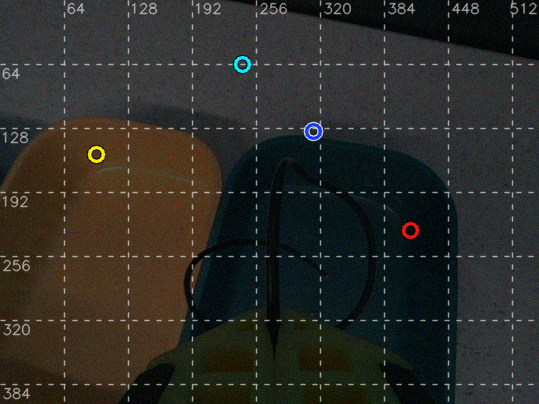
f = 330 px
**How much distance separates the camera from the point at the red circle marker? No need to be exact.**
Roughly 28 centimetres

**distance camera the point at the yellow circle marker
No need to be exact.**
Roughly 30 centimetres

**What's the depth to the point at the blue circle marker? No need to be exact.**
Roughly 33 centimetres

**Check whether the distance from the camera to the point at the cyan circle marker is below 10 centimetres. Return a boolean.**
False

